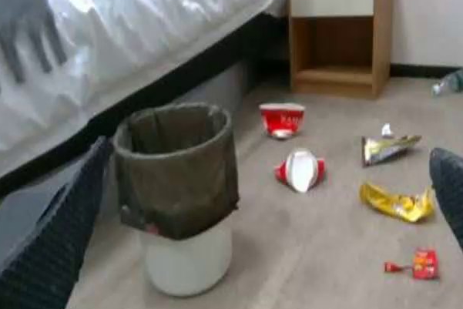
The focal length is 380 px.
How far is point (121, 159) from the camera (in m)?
0.707
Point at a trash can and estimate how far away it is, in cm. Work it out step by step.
Position in the image: (189, 219)
Endpoints: (118, 206), (238, 194)
Size in pixels = sqrt((238 - 118)**2 + (206 - 194)**2) = 121 px
Real size ~ 24.2 cm
Depth = focal length * real size / size in pixels = 380 * 24.2 / 121 = 76.0 cm
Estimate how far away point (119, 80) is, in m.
0.975
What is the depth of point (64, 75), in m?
0.828
